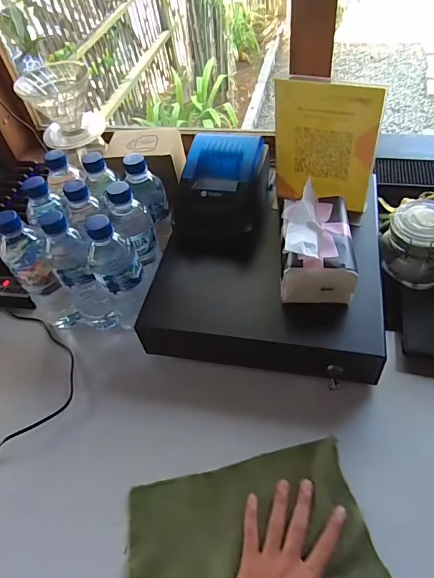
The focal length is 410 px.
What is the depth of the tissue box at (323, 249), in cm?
56.2
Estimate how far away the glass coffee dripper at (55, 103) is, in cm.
66.4
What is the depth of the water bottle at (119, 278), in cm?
59.1
